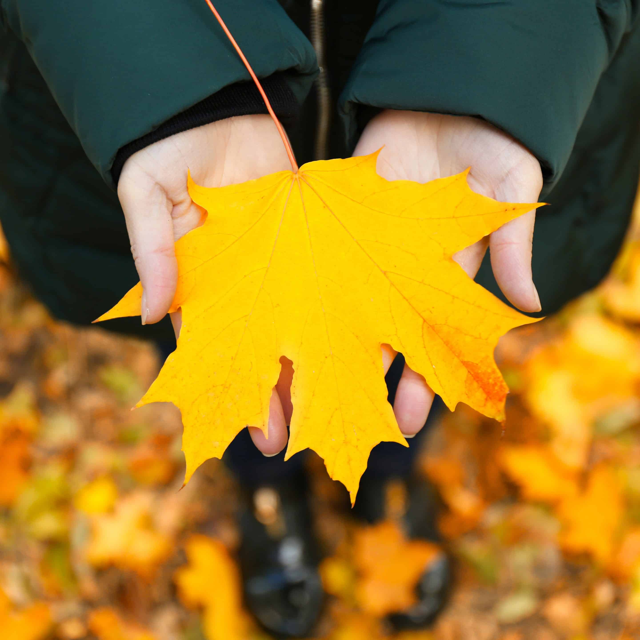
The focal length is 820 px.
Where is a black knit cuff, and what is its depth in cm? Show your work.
Position in the image: (217, 112)
Edge pixels: (118, 150), (289, 88)
Apparent size = √((289 - 118)² + (150 - 88)²) = 182 px
True size ≈ 9.0 cm
Depth = focal length × true size / apparent size = 820 × 9.0 / 182 = 40.5 cm
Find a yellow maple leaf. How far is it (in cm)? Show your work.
Position in the image: (328, 307)
Edge pixels: (139, 403), (536, 205)
Apparent size = √((536 - 139)² + (403 - 205)²) = 444 px
True size ≈ 20.2 cm
Depth = focal length × true size / apparent size = 820 × 20.2 / 444 = 37.3 cm
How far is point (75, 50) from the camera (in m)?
0.387
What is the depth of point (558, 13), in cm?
40.1
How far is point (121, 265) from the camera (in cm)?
50.1
